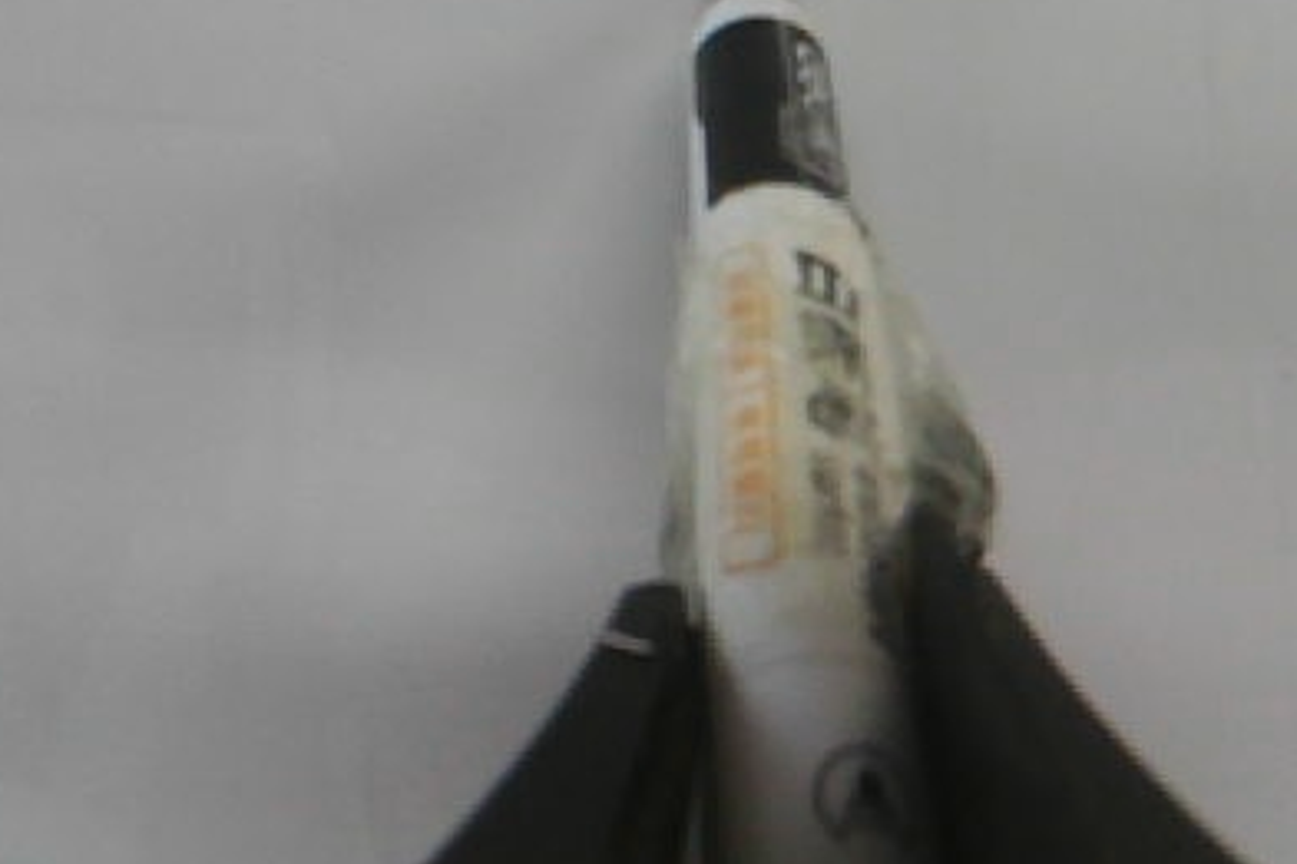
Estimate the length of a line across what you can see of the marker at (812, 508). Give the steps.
True size ≈ 1.6 cm
Edges: (678, 516), (903, 504)
Apparent size = √((903 - 678)² + (516 - 504)²) = 225 px
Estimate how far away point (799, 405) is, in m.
0.116
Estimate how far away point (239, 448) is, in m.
0.220
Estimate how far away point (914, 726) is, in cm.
10.3
